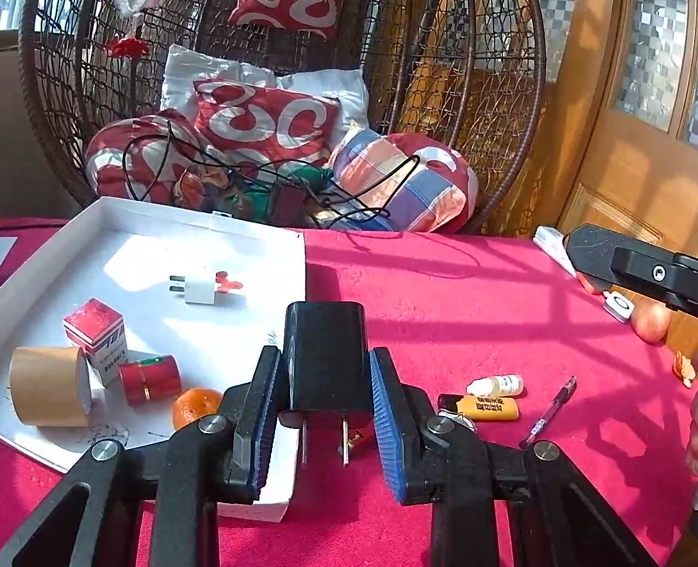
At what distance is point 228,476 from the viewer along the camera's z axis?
2.63 inches

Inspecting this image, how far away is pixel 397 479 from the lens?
0.228ft

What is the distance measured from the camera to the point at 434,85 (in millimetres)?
864

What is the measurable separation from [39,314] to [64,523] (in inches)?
11.11

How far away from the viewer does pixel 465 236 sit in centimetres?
62.6

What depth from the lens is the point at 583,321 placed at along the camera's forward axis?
0.482 m

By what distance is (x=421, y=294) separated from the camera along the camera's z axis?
0.432 meters

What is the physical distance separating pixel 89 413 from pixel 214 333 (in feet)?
0.420

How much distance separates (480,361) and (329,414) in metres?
0.290

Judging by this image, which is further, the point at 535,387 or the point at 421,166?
the point at 421,166

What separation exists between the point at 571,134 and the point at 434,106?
0.382 meters

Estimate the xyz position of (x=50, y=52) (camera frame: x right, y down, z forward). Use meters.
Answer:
(-0.441, -0.348, 0.309)

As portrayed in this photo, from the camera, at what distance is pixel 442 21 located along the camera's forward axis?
32.52 inches

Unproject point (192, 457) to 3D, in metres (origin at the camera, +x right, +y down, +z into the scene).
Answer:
(-0.033, 0.038, 0.065)

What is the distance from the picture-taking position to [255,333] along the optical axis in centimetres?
30.2

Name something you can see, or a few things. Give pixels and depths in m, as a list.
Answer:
- red box [97, 337]: 0.184 m
- white tray [204, 232]: 0.383 m
- dropper bottle [497, 387]: 0.300 m
- white charger [202, 289]: 0.300 m
- black plug adapter [325, 354]: 0.117 m
- wicker chair [303, 66]: 0.922 m

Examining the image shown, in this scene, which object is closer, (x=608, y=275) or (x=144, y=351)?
(x=608, y=275)
